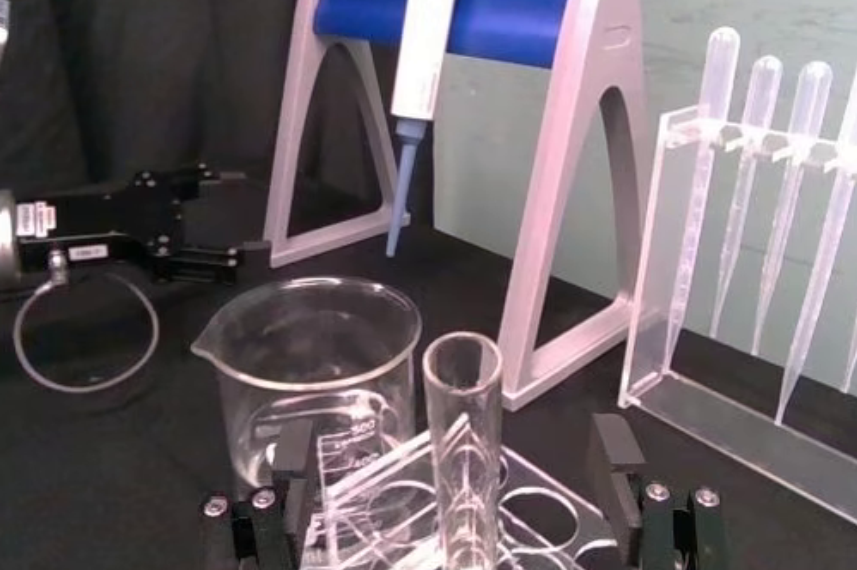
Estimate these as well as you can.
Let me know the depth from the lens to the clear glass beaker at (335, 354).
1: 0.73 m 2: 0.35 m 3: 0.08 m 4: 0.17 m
2
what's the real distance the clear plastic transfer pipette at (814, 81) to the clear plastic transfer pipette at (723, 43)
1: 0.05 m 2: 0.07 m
1
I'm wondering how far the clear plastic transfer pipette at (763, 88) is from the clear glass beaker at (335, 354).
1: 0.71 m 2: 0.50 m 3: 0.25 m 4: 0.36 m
3
